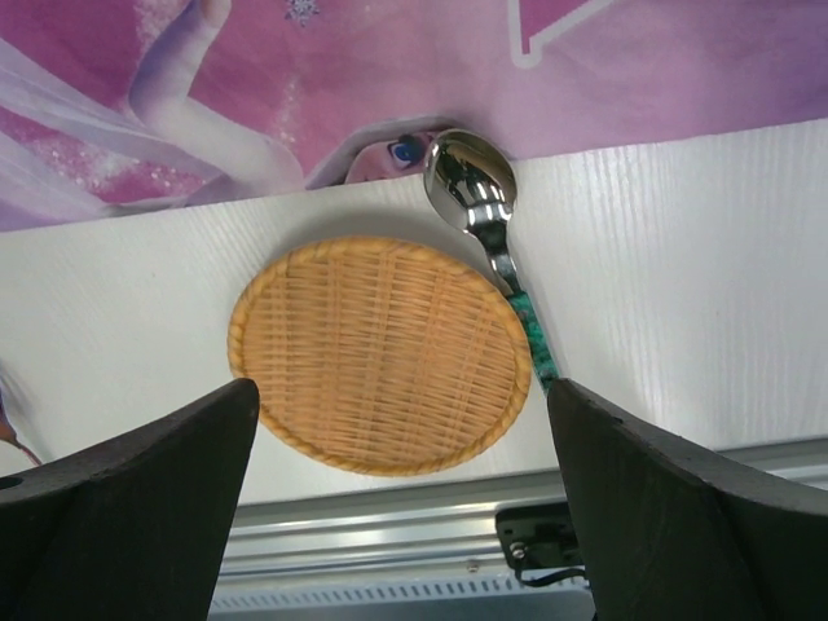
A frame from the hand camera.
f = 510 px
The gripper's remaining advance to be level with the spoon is 4.4 in.
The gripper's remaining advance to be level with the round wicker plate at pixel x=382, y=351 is 3.9 in.
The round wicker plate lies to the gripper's left.
